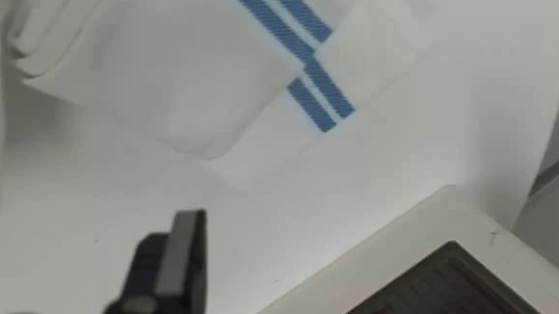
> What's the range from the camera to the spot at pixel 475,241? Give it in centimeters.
That's 53.4 centimeters.
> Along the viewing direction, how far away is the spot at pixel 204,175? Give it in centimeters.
I'd say 43.7 centimeters.
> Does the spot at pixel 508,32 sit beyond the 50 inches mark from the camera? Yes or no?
No.
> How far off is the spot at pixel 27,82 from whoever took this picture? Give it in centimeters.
Depth: 31.2 centimeters.
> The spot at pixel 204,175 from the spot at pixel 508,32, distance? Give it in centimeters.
Estimated: 21.8 centimeters.
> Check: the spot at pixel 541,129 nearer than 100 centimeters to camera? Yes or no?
Yes.
